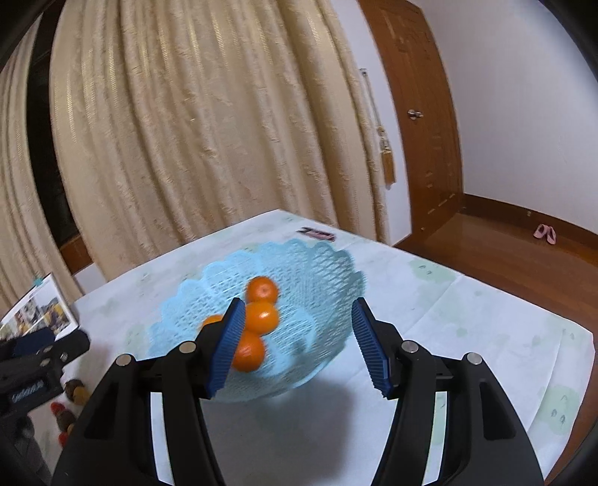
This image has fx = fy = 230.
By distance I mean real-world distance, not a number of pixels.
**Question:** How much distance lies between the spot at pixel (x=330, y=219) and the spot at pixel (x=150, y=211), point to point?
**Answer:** 68.8 centimeters

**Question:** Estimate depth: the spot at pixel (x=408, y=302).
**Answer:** 21.2 centimeters

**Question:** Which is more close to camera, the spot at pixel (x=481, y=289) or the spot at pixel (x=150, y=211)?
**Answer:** The spot at pixel (x=481, y=289)

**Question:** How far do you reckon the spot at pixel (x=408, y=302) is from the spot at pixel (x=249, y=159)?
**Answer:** 74.1 centimeters

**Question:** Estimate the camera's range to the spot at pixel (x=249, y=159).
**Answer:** 78.5 centimeters

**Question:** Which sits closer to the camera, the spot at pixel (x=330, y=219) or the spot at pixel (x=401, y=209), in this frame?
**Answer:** The spot at pixel (x=330, y=219)

